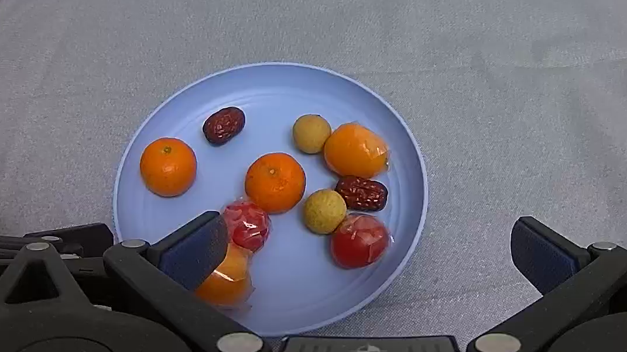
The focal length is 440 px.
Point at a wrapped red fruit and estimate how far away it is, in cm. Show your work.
Pixel: (359, 241)
Edge pixels: (339, 266), (378, 219)
Span in pixels = √((378 − 339)² + (266 − 219)²) = 61 px
True span ≈ 3.6 cm
Depth = focal length × true span ÷ span in pixels = 440 × 3.6 ÷ 61 = 26.0 cm
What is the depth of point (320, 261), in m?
0.254
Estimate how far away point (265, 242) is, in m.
0.256
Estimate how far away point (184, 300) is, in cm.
6.7
